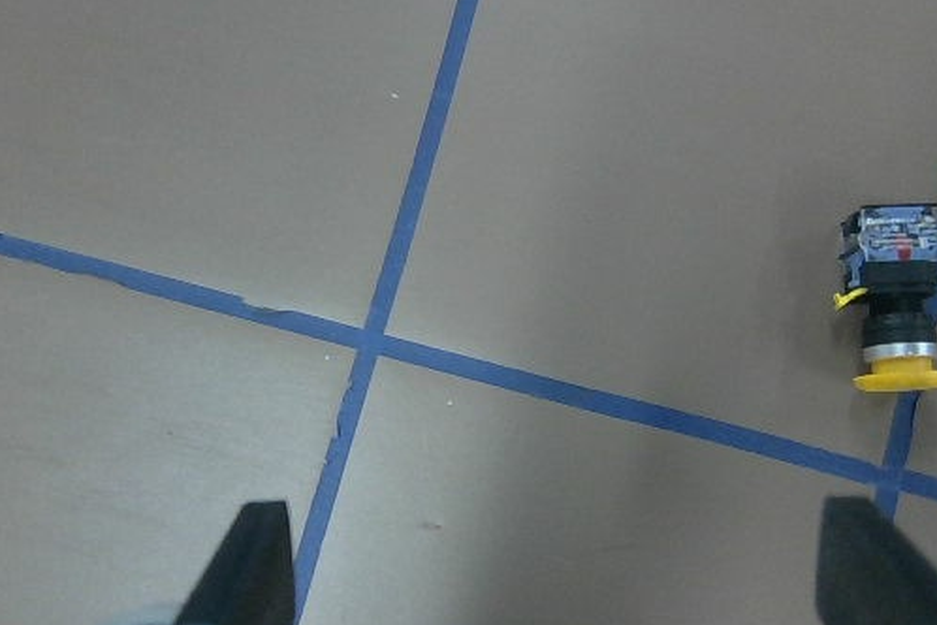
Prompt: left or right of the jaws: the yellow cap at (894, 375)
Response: Right.

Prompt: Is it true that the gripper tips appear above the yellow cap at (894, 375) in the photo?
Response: No.

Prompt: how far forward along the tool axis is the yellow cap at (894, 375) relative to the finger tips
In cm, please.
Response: Approx. 19.9cm.

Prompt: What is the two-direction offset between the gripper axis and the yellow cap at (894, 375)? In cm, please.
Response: Right: 14.8cm; down: 2.8cm.

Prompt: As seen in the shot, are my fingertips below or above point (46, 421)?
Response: Below.

